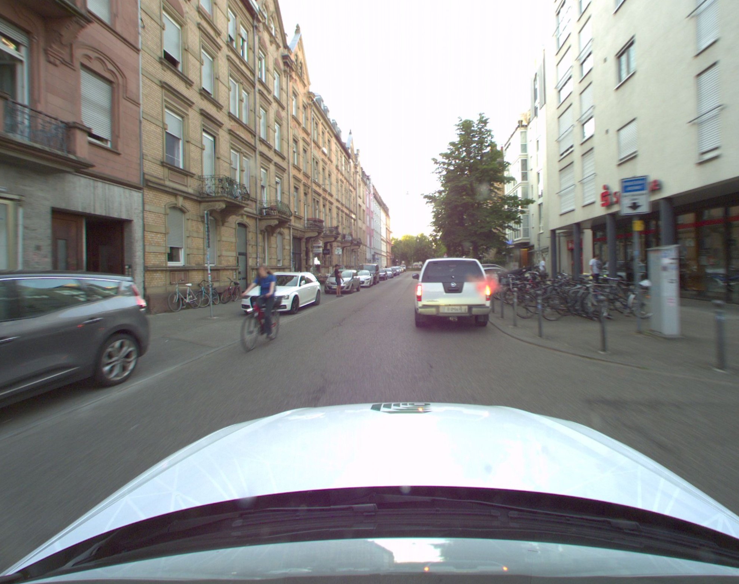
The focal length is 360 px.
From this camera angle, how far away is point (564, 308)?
9.07 m

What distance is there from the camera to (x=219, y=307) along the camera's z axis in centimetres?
1509

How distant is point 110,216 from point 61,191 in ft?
4.90

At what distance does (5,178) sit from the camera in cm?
840

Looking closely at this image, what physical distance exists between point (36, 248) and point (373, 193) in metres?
63.4

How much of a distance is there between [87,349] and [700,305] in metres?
13.4

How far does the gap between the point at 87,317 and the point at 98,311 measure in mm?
240

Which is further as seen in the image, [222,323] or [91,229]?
[91,229]

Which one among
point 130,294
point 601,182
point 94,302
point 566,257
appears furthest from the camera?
point 566,257

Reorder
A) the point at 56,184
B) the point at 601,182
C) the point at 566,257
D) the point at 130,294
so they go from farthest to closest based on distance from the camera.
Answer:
the point at 566,257
the point at 601,182
the point at 56,184
the point at 130,294

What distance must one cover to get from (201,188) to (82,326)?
11.7m

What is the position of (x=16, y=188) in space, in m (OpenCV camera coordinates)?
(-7.82, -2.32, 8.59)

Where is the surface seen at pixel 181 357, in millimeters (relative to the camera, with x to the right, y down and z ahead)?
(-3435, 1166, 7120)

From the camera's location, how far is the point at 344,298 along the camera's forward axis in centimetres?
1877

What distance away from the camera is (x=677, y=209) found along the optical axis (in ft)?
38.5

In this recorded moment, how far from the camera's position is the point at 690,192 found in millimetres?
9906

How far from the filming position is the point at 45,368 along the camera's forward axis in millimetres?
4454

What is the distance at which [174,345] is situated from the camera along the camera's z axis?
26.7ft

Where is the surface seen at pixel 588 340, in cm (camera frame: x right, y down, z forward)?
(417, 89, 668)

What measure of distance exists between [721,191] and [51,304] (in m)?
15.5

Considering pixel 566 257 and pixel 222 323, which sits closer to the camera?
pixel 222 323

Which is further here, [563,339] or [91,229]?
[91,229]

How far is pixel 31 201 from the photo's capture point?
889cm
